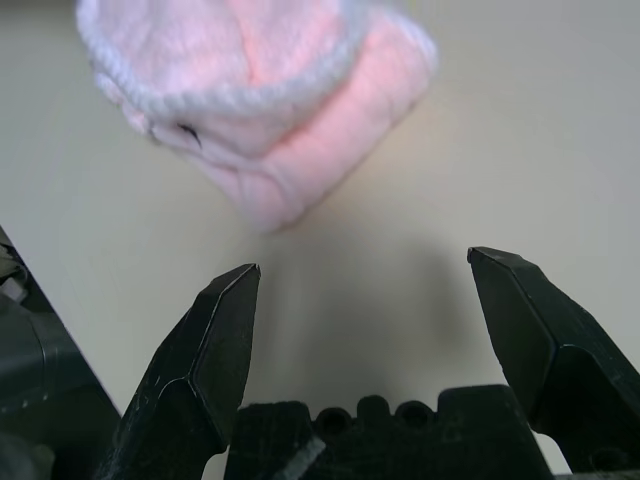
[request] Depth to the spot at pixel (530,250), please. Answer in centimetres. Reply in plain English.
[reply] The spot at pixel (530,250) has a depth from the camera of 16 centimetres.
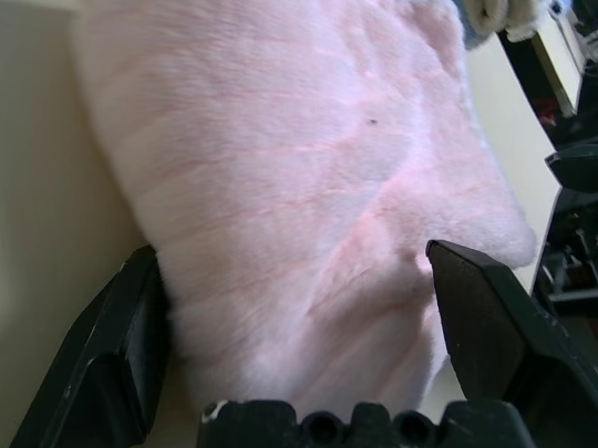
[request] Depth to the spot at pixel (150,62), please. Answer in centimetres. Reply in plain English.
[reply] The spot at pixel (150,62) has a depth from the camera of 10 centimetres.
